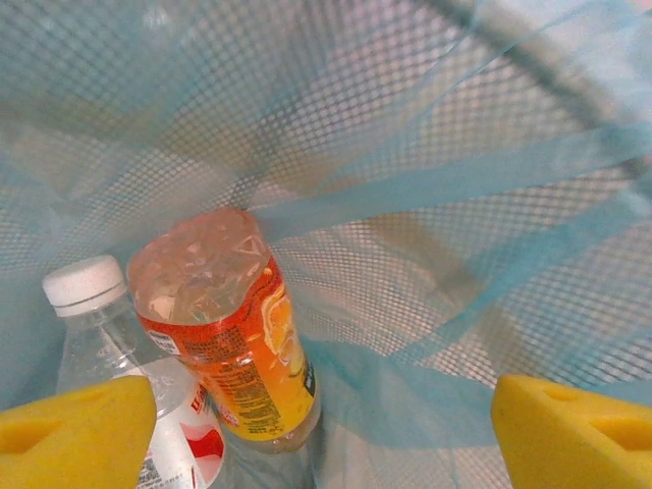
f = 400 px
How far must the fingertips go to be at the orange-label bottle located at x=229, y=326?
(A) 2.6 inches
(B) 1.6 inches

A

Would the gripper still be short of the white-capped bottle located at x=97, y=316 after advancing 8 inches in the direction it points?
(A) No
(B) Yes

A

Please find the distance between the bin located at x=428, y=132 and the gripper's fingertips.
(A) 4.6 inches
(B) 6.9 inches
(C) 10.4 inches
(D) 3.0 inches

D

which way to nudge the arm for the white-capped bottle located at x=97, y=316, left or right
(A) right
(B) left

B

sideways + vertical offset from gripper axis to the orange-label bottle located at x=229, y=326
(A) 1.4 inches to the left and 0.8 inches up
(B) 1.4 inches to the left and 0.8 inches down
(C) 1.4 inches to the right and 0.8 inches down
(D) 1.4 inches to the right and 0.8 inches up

B

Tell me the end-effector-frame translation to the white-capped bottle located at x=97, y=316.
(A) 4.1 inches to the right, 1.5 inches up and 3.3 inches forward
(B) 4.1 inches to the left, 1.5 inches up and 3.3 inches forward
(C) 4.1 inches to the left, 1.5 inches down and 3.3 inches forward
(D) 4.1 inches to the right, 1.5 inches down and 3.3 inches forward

C

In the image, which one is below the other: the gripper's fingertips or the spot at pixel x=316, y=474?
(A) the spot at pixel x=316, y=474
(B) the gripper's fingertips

A

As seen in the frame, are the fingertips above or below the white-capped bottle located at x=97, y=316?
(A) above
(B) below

B

